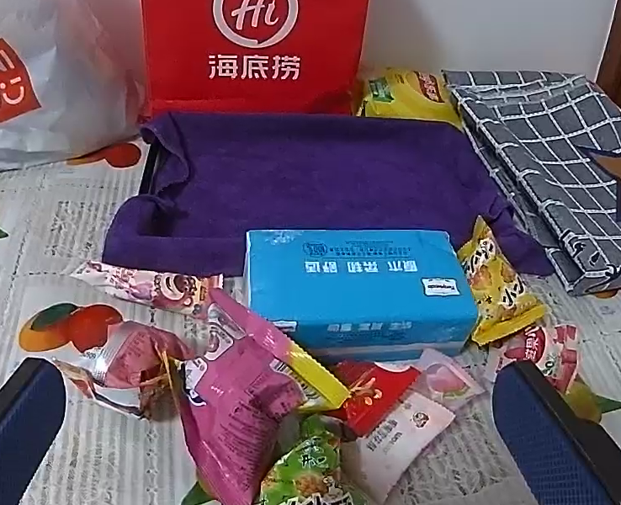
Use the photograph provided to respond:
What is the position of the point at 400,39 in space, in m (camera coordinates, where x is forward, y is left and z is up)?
(0.639, -0.123, 0.280)

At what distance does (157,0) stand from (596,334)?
50.8 centimetres

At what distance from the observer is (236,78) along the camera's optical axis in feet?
1.691

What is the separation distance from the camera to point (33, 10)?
0.373 metres

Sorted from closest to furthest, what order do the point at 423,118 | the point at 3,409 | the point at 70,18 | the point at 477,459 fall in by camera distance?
the point at 3,409
the point at 477,459
the point at 70,18
the point at 423,118

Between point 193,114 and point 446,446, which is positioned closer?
point 446,446

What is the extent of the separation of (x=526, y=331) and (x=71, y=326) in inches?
13.45

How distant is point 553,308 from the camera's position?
1.368 feet

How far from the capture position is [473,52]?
2.193ft

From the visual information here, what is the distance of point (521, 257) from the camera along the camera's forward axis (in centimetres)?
43.8

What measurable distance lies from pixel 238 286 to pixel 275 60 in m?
0.247

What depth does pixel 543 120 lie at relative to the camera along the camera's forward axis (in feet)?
1.958

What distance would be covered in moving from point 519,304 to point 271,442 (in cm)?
20.3

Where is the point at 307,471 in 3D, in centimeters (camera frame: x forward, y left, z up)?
(25.3, 0.0, -11.4)

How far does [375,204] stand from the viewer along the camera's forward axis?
19.33 inches

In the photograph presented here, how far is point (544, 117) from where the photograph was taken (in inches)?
23.55

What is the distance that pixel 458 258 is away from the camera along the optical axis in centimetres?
38.3

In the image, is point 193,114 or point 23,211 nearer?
point 23,211

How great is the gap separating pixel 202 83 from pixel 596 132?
19.27 inches

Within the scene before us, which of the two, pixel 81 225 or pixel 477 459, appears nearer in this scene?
pixel 477 459

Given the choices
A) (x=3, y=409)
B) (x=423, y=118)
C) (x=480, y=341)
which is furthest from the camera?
(x=423, y=118)

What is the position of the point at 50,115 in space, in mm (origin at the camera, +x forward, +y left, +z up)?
(453, 257, 133)

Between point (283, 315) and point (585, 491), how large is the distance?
0.254 meters
